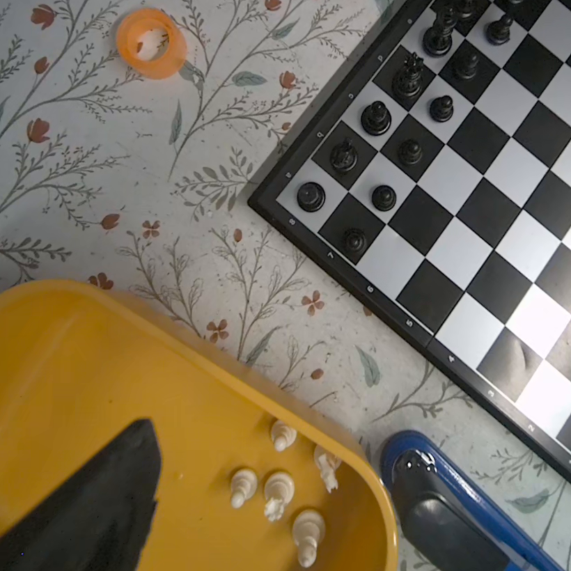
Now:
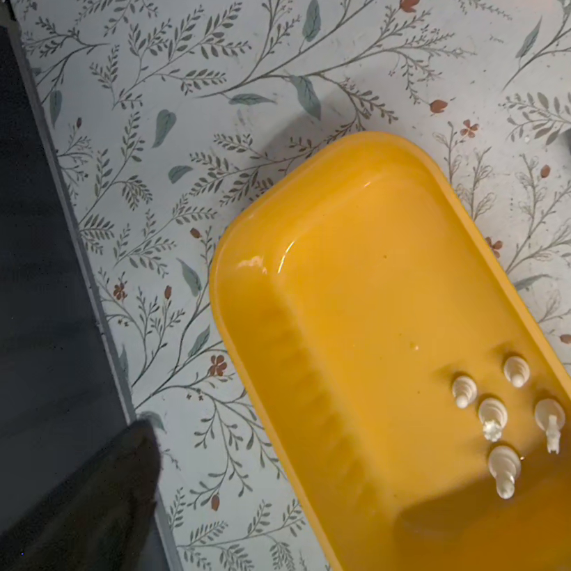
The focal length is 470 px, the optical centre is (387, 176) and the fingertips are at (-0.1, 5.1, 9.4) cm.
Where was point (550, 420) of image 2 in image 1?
[322, 461]
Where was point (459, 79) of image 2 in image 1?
[121, 186]
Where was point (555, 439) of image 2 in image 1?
[331, 477]
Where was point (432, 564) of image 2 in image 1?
out of view
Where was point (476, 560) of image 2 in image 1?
out of view
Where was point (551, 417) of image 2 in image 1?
[322, 458]
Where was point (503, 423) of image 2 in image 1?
[289, 492]
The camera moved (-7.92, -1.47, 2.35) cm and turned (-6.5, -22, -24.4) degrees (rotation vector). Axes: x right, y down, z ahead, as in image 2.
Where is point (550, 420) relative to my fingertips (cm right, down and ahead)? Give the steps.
Match in image 1: (322, 461)
Lens distortion: small
Corrected for the turn = (322, 461) rotated by (6.5, 22, 24.4) degrees = (404, 377)
Disparity in x = 404 - 550 = -146 px
Pixels from centre = 404 - 387 = 17 px
Depth = (focal length * move right - pixels from centre * move ahead) / disparity = (470 * (-7.92) - 17 * 2.35) / (-146) = (-3722.4 - 39.95) / (-146) = -3762.35 / (-146) = 25.8 cm
Right of the camera: about 8.9 cm
Down from the camera: about 12.6 cm
From the fingertips = (right, down, depth) - fingertips = (8.9, 12.6, 25.8) - (-0.1, 5.1, 9.4) = (9.0, 7.5, 16.4) cm
Between the fingers? no
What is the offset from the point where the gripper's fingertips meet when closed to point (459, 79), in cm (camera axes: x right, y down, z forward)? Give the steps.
Match in image 1: (121, 186)
Lens distortion: small
Corrected for the turn = (121, 186) rotated by (6.5, 22, 24.4) degrees = (346, 72)
Disparity in x = 346 - 459 = -113 px
Pixels from centre = 346 - 387 = -41 px
Depth = (focal length * move right - pixels from centre * move ahead) / disparity = (470 * (-7.92) - (-41) * 2.35) / (-113) = (-3722.4 - (-96.35)) / (-113) = -3626.05 / (-113) = 32.1 cm
Right of the camera: about 4.9 cm
Down from the camera: about -6.2 cm
From the fingertips = (right, down, depth) - fingertips = (4.9, -6.2, 32.1) - (-0.1, 5.1, 9.4) = (5.0, -11.3, 22.7) cm
Between the fingers? no
